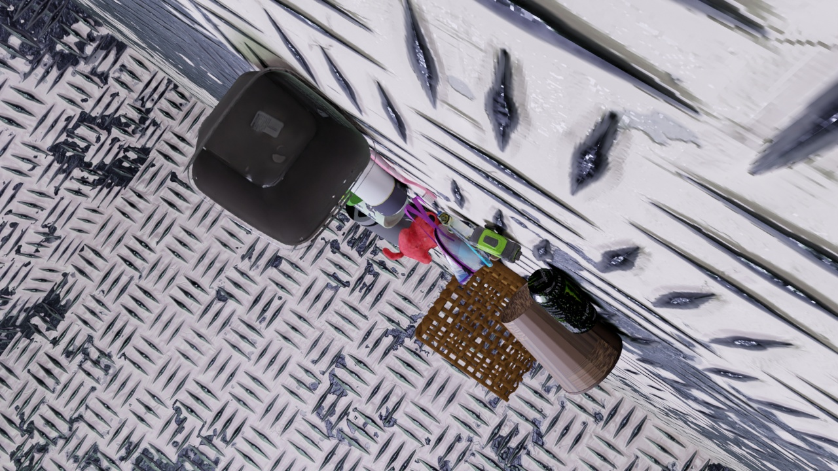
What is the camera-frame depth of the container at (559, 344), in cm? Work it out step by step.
Edges: (511, 296), (607, 375)
Physical span parallel to the image plane ≈ 21.0 cm
Span in pixels = √((607 - 511)² + (375 - 296)²) = 124 px
Focal length ≈ 600 px
Distance = focal length × physical span / span in pixels = 600 × 21.0 / 124 = 101.6 cm
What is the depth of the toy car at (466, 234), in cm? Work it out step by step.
Edges: (438, 214), (498, 258)
Physical span parallel to the image plane ≈ 11.8 cm
Span in pixels = √((498 - 438)² + (258 - 214)²) = 74 px
Distance = focal length × physical span / span in pixels = 600 × 11.8 / 74 = 95.7 cm
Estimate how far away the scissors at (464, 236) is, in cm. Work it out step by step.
Edges: (438, 213), (491, 263)
Physical span parallel to the image plane ≈ 12.1 cm
Span in pixels = √((491 - 438)² + (263 - 213)²) = 73 px
Distance = focal length × physical span / span in pixels = 600 × 12.1 / 73 = 99.5 cm
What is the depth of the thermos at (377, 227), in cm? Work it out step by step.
Edges: (344, 208), (398, 242)
Physical span parallel to the image plane ≈ 14.4 cm
Span in pixels = √((398 - 344)² + (242 - 208)²) = 64 px
Distance = focal length × physical span / span in pixels = 600 × 14.4 / 64 = 135.0 cm
